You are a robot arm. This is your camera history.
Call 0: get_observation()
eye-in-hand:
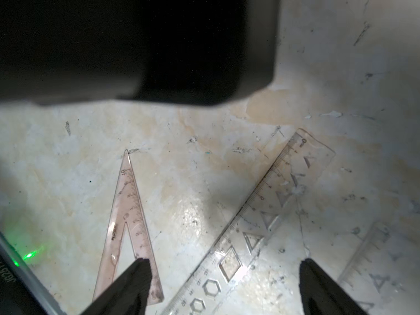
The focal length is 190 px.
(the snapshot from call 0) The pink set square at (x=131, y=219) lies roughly 0.097m from the fingertips.
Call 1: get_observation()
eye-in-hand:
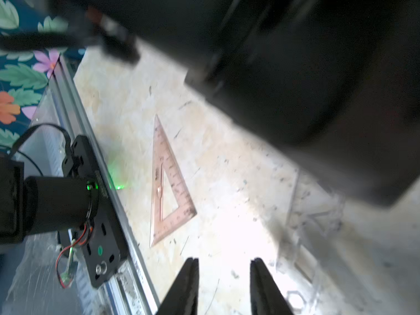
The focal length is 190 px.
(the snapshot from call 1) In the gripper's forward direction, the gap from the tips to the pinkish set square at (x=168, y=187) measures 0.099m.
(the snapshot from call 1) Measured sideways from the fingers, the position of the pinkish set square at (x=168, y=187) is 0.055m left.
